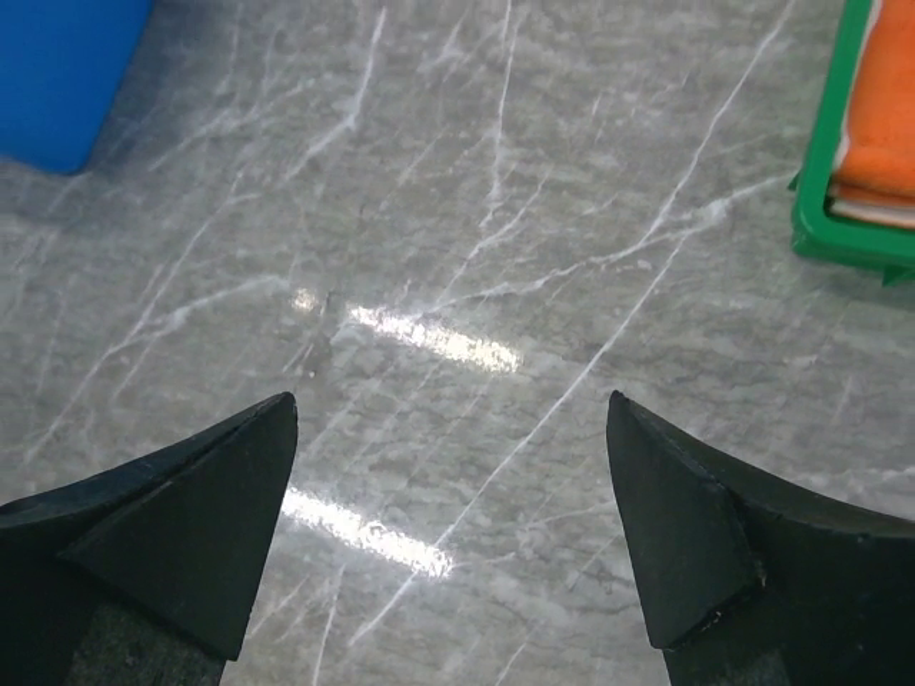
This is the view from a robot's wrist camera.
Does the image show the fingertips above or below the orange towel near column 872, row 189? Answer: below
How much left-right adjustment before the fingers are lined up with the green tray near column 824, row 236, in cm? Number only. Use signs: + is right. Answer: 17.8
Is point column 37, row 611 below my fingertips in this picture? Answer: yes
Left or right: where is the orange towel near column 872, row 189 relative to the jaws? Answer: right
